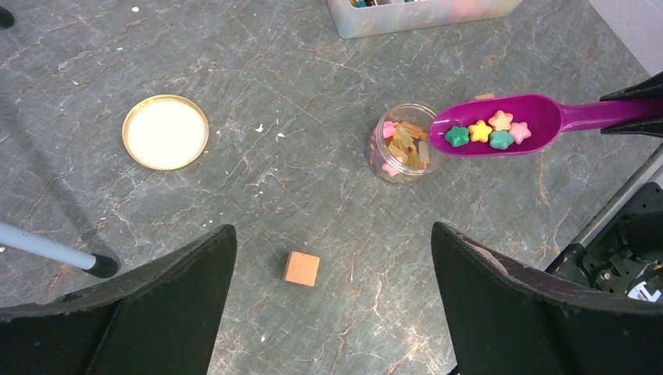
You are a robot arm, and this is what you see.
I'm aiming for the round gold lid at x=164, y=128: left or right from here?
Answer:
It's left for the round gold lid at x=164, y=128.
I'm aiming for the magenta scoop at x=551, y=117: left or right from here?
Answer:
It's right for the magenta scoop at x=551, y=117.
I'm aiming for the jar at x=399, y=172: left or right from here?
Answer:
It's right for the jar at x=399, y=172.
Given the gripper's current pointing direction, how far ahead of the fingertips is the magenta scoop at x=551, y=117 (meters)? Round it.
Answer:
0.17 m from the fingertips.
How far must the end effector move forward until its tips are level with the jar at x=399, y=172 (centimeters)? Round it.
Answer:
17 cm from the fingertips.
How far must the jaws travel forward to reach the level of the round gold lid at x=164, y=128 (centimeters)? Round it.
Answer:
Something like 20 cm.
